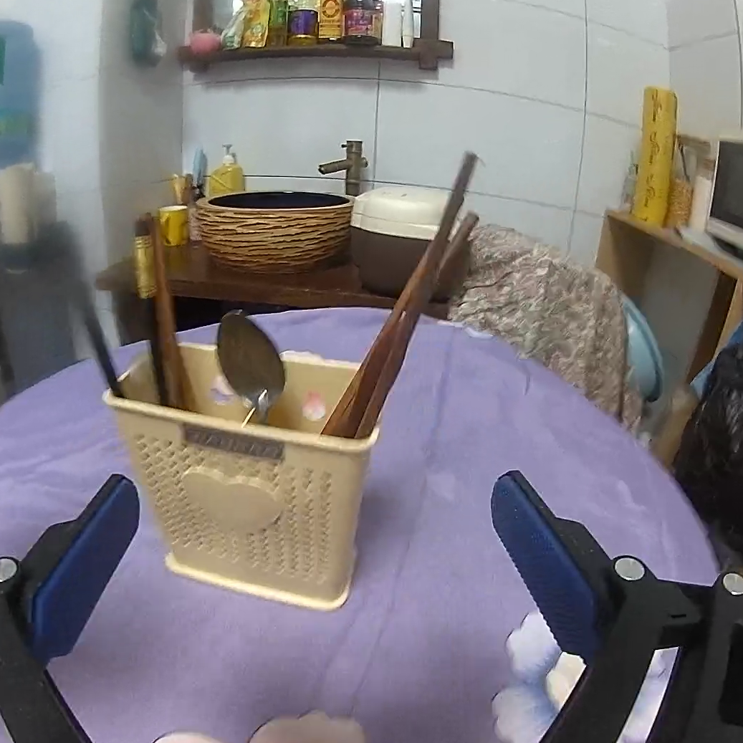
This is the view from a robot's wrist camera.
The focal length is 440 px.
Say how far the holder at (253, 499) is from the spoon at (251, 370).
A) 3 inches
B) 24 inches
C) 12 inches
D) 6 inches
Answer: A) 3 inches
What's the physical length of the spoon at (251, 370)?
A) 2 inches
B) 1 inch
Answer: A) 2 inches
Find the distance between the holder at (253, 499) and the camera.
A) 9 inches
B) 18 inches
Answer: A) 9 inches
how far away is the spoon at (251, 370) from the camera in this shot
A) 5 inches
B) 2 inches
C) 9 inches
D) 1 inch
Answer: C) 9 inches
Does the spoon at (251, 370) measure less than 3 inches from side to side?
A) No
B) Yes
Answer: B) Yes
